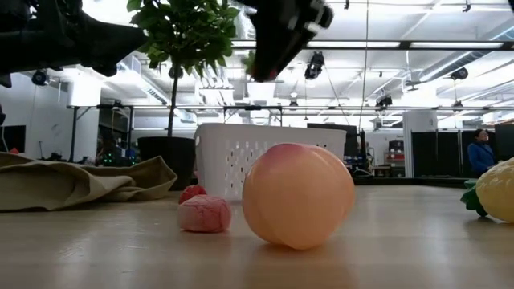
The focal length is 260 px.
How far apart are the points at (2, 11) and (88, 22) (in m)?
0.117
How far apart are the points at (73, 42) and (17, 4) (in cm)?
14.8
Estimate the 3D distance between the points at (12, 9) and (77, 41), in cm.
10.5
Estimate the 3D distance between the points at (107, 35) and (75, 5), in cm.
8.7
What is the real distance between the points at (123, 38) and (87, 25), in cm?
4.5
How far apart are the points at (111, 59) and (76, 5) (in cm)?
9.4
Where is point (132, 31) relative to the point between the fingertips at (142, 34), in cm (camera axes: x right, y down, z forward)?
-0.7, 0.3, -2.0
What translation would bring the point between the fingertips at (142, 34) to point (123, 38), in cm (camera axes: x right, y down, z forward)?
-1.8, 1.7, -2.5
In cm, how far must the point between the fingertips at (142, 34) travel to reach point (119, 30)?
3.6
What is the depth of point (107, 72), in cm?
46.8
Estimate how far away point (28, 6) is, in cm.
39.8
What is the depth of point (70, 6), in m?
0.392
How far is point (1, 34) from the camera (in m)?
0.359
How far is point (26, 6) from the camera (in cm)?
39.1
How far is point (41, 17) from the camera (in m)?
0.307
